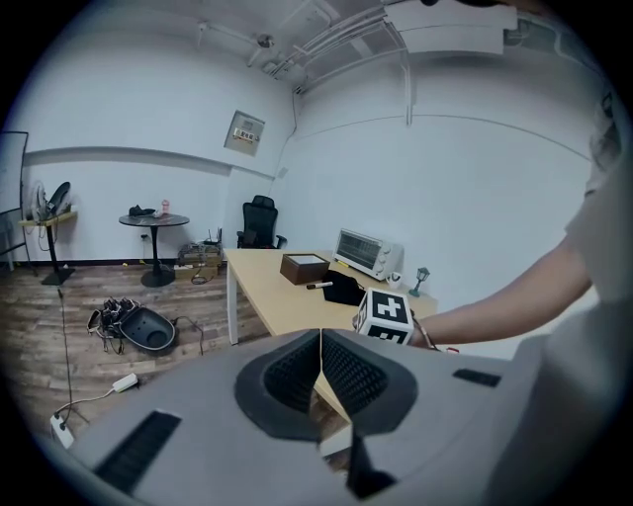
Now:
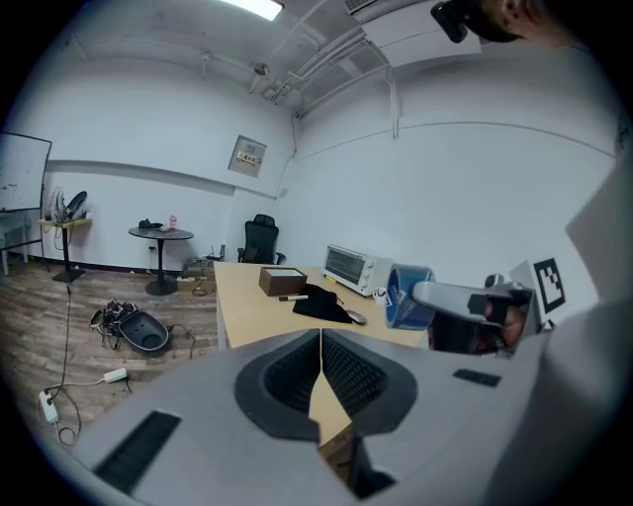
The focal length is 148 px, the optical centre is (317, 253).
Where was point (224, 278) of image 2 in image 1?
[241, 267]
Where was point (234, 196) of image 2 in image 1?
[231, 176]
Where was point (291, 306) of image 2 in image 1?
[320, 294]
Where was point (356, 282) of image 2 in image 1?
[371, 267]
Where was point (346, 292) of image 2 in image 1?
[362, 276]
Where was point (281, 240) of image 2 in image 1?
[280, 222]
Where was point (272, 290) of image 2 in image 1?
[299, 278]
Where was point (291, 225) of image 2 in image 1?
[290, 206]
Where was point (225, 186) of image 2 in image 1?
[220, 165]
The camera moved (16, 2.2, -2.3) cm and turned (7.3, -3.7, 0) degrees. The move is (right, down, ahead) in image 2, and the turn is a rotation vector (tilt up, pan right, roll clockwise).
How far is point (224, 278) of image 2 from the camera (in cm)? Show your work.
Match in image 1: (241, 267)
Lens distortion: too large to triangulate
Depth by eye ~ 67.0 cm
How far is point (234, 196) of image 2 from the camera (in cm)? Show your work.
Match in image 1: (231, 176)
Lens distortion: too large to triangulate
Depth by eye ~ 195.8 cm
